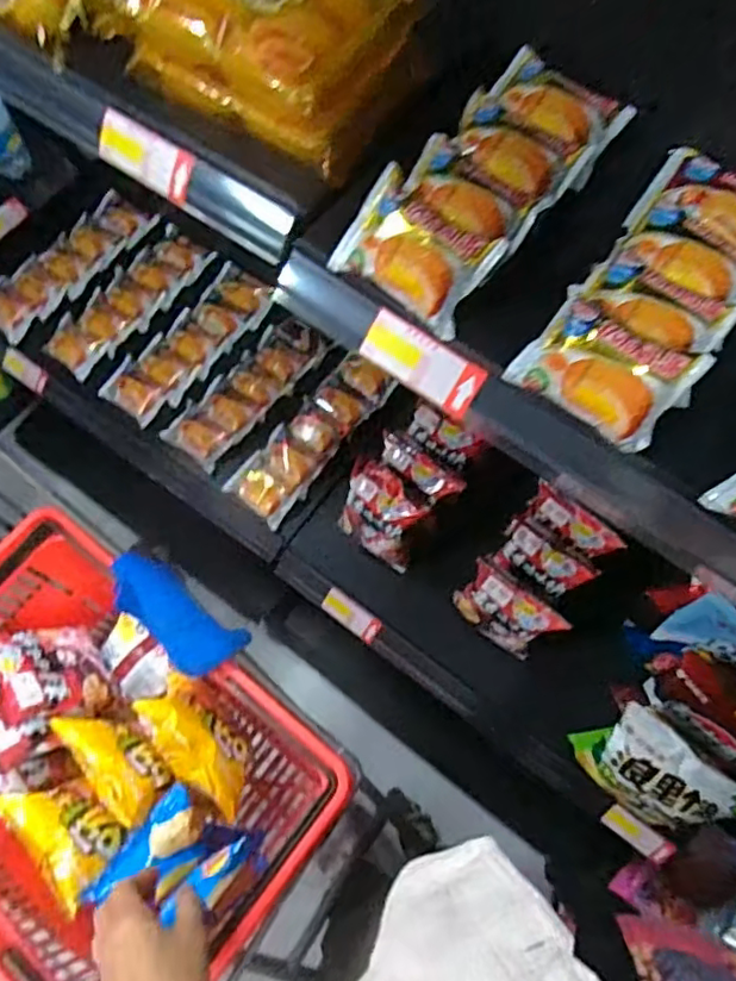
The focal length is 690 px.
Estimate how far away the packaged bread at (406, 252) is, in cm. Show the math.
Edges: (330, 257), (455, 335)
True span ~ 10.2 cm
Span in the image = sqrt((455 - 330)**2 + (335 - 257)**2) = 147 px
Distance from the camera = focal length * true span / span in the image = 690 * 10.2 / 147 = 47.9 cm
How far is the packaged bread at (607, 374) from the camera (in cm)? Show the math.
Edges: (550, 324), (685, 405)
True span ~ 10.4 cm
Span in the image = sqrt((685 - 550)**2 + (405 - 324)**2) = 157 px
Distance from the camera = focal length * true span / span in the image = 690 * 10.4 / 157 = 45.7 cm
